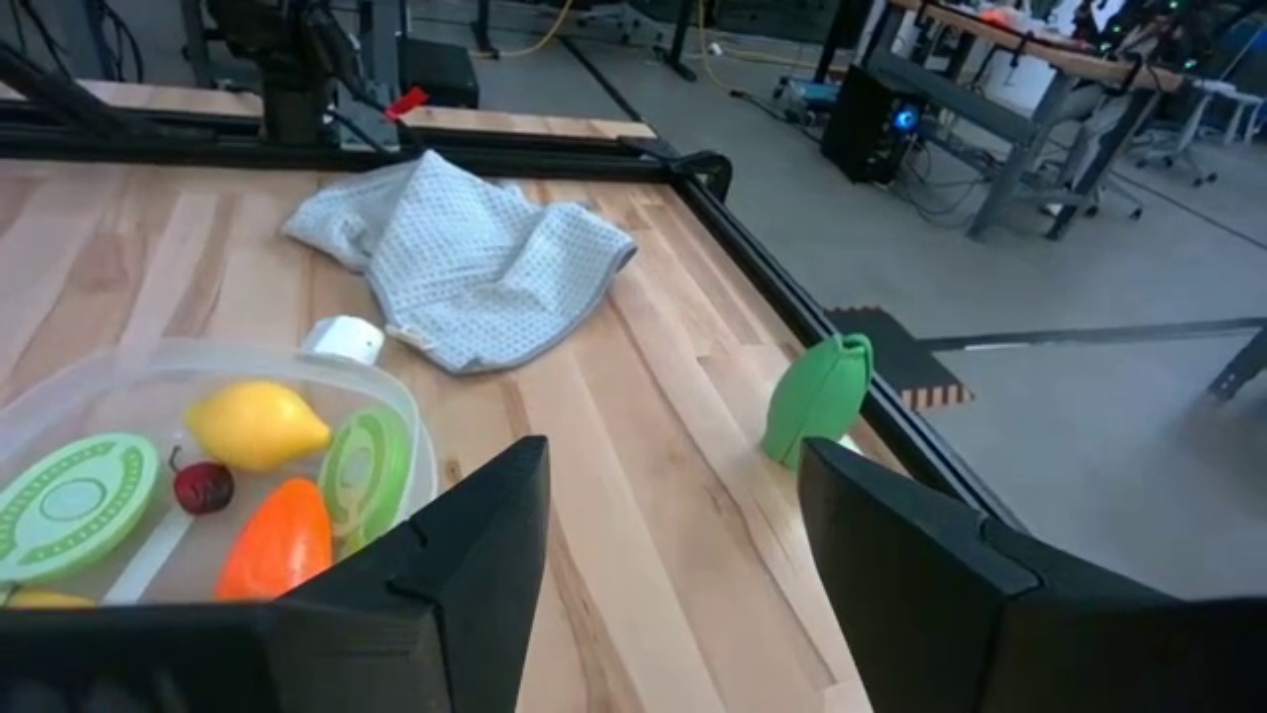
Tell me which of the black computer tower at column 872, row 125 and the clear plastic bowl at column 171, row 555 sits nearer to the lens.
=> The clear plastic bowl is nearer the lens.
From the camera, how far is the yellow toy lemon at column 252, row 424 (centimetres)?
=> Its depth is about 29.5cm.
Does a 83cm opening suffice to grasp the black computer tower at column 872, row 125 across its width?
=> yep
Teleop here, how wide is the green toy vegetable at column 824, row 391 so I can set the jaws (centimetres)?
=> The green toy vegetable at column 824, row 391: about 4.8cm.
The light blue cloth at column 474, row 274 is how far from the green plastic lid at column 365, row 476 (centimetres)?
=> 21.5cm or so.
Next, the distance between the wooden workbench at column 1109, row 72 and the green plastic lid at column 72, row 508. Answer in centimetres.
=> Estimated: 381.0cm.
